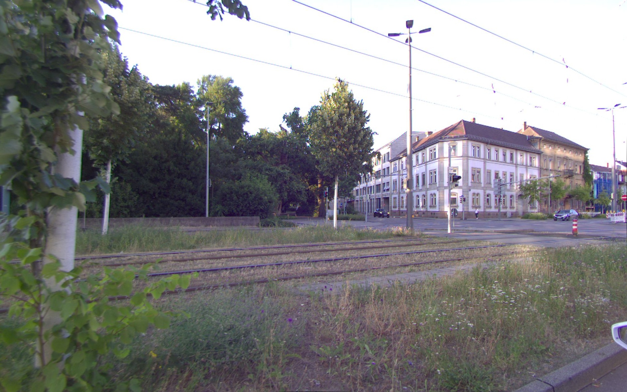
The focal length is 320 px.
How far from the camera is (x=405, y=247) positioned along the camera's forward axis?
1062cm

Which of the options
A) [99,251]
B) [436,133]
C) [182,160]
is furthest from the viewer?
[436,133]

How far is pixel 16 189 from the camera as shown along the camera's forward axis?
1742 mm

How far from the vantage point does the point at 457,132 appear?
169 ft

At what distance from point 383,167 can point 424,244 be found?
227 ft

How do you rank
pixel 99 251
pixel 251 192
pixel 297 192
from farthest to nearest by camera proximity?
pixel 297 192 > pixel 251 192 > pixel 99 251

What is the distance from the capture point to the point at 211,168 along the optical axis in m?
27.9

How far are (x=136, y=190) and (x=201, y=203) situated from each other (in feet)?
18.3

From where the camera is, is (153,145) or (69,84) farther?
(153,145)

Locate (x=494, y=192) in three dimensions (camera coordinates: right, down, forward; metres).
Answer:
(30.60, -1.02, 55.10)

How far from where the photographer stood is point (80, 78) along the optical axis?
197 cm

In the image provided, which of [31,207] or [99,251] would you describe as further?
[99,251]

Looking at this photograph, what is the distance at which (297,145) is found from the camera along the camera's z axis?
40786 millimetres

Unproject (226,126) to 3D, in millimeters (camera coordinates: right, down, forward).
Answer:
(-13291, -10149, 47546)

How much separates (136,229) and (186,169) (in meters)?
13.5

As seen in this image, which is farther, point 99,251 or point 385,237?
point 385,237

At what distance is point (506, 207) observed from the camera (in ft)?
187

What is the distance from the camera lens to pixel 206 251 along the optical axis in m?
9.01

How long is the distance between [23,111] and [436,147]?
181 ft

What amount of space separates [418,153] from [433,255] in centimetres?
5411

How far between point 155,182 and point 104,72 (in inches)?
933

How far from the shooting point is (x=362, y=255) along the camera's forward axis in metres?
8.62

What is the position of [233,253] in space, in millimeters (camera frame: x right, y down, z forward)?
(-2289, 1459, 8872)
